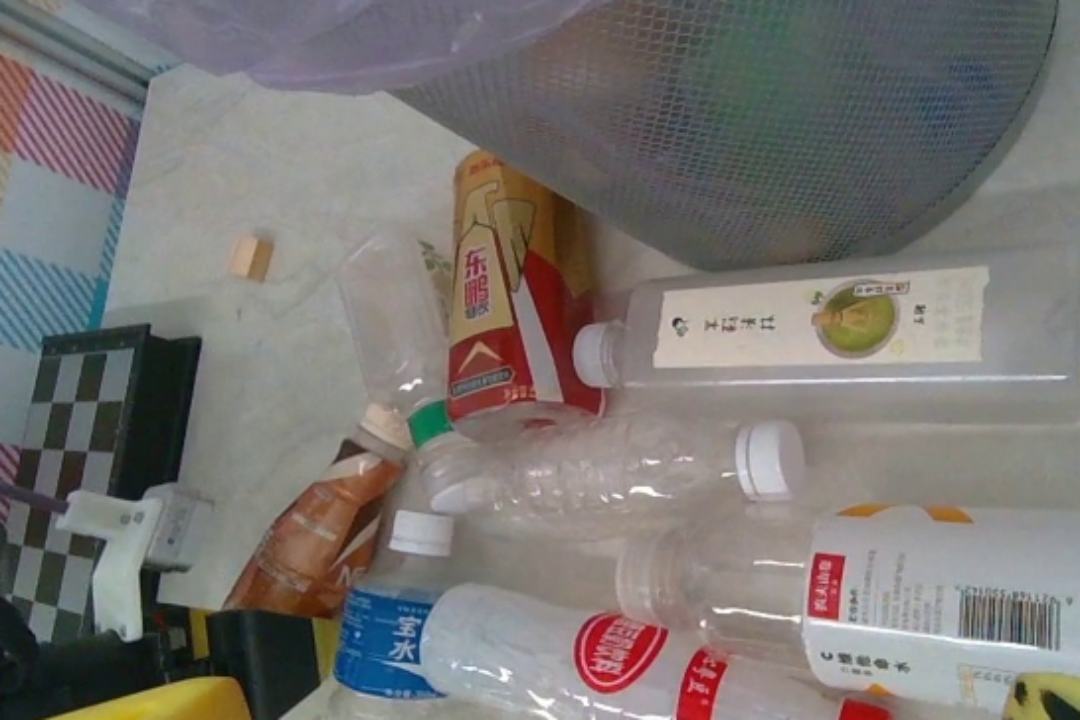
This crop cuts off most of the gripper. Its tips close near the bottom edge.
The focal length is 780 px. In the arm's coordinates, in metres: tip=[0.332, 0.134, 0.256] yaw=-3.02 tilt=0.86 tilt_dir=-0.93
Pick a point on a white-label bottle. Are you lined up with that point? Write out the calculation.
White-label bottle: at (978, 602)
Spot straight below the gripper: (909, 661)
Offset right in the picture ≈ 0.022 m
Offset up in the picture ≈ 0.017 m
Picture right, in the arm's axes = (cos(yaw), sin(yaw)) = (cos(-3.02), sin(-3.02)) = (-0.993, -0.121)
Picture up, in the arm's axes = (-sin(yaw), cos(yaw)) = (0.121, -0.993)
Move = offset right × picture right + offset up × picture up = 0.022 × (-0.993, -0.121) + 0.017 × (0.121, -0.993) = (-0.020, -0.020) m
New position = tip + move = (0.332, 0.134) + (-0.020, -0.020) = (0.312, 0.114) m
Distance to move = √((-0.020)² + (-0.020)²) = 0.028 m
Lined up (within 0.02 m)? 0.028 ≥ 0.02, so no
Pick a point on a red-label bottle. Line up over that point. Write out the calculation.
Red-label bottle: at (659, 679)
Spot straight below the gripper: (909, 661)
Offset right in the picture ≈ -0.099 m
Offset up in the picture ≈ -0.008 m
Picture right, in the arm's axes = (cos(yaw), sin(yaw)) = (cos(-3.02), sin(-3.02)) = (-0.993, -0.121)
Picture up, in the arm's axes = (-sin(yaw), cos(yaw)) = (0.121, -0.993)
Move = offset right × picture right + offset up × picture up = -0.099 × (-0.993, -0.121) + (-0.008) × (0.121, -0.993) = (0.097, 0.020) m
New position = tip + move = (0.332, 0.134) + (0.097, 0.020) = (0.429, 0.154) m
Distance to move = √(0.097² + 0.020²) = 0.099 m
Already lined up (within 0.02 m)? 0.099 ≥ 0.02, so no
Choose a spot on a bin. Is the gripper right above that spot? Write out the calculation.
Bin: at (780, 84)
Spot straight below the gripper: (909, 661)
Offset right in the picture ≈ -0.001 m
Offset up in the picture ≈ 0.153 m
Picture right, in the arm's axes = (cos(yaw), sin(yaw)) = (cos(-3.02), sin(-3.02)) = (-0.993, -0.121)
Picture up, in the arm's axes = (-sin(yaw), cos(yaw)) = (0.121, -0.993)
Move = offset right × picture right + offset up × picture up = -0.001 × (-0.993, -0.121) + 0.153 × (0.121, -0.993) = (0.020, -0.152) m
New position = tip + move = (0.332, 0.134) + (0.020, -0.152) = (0.352, -0.018) m
Distance to move = √(0.020² + (-0.152)²) = 0.153 m
Lined up (within 0.02 m)? 0.153 ≥ 0.02, so no
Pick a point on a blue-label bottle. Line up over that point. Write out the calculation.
Blue-label bottle: at (382, 639)
Spot straight below the gripper: (909, 661)
Offset right in the picture ≈ -0.240 m
Offset up in the picture ≈ 0.007 m
Picture right, in the arm's axes = (cos(yaw), sin(yaw)) = (cos(-3.02), sin(-3.02)) = (-0.993, -0.121)
Picture up, in the arm's axes = (-sin(yaw), cos(yaw)) = (0.121, -0.993)
Move = offset right × picture right + offset up × picture up = -0.240 × (-0.993, -0.121) + 0.007 × (0.121, -0.993) = (0.239, 0.022) m
New position = tip + move = (0.332, 0.134) + (0.239, 0.022) = (0.571, 0.156) m
Distance to move = √(0.239² + 0.022²) = 0.240 m
Already lined up (within 0.02 m)? 0.240 ≥ 0.02, so no
